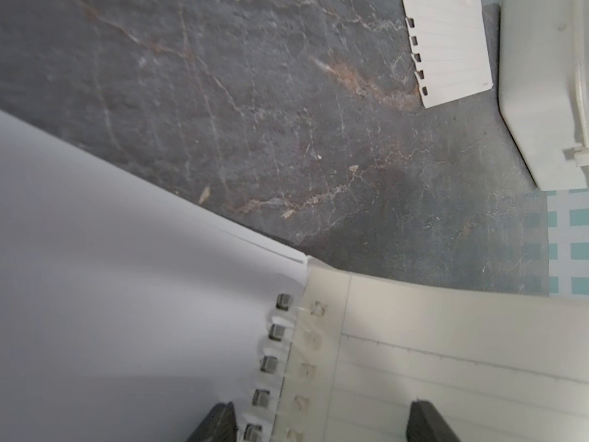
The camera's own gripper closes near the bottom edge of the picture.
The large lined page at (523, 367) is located 2.4 inches from the end effector's fingertips.
